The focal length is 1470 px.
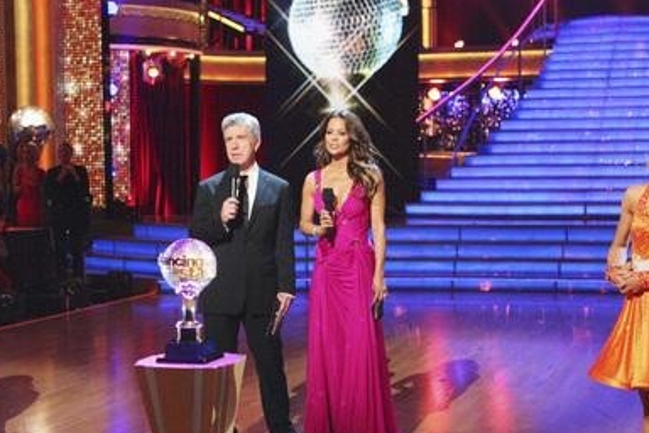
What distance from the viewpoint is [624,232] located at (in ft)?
15.7

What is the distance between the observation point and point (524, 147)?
1703 cm

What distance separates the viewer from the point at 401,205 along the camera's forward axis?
15051mm

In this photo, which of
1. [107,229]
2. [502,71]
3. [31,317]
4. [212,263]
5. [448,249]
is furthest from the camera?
[502,71]

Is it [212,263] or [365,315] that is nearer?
[212,263]

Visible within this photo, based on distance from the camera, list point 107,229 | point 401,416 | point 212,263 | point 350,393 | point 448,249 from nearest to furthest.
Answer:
point 212,263, point 350,393, point 401,416, point 448,249, point 107,229

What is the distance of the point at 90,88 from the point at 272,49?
3.29 meters

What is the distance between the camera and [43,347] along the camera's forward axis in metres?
9.57

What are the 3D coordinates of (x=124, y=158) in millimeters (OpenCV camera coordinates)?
(-2681, -781, 19610)

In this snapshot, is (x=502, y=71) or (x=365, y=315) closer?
(x=365, y=315)

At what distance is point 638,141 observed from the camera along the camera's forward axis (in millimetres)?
16892

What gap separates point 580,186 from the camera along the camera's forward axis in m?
15.7

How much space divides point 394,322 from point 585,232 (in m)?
3.34

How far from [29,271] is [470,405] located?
19.4 ft

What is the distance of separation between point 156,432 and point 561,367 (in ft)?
15.2

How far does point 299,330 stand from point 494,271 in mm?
3305

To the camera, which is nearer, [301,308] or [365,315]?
[365,315]

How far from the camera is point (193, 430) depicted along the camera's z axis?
4306 millimetres

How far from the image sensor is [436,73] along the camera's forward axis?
23.4 meters

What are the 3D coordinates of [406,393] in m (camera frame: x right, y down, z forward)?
(0.44, 0.94, 7.77)

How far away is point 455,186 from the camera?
15776 mm

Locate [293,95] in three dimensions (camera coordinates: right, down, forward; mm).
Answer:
(-312, -1206, 14661)

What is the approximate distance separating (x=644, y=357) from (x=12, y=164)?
447 inches
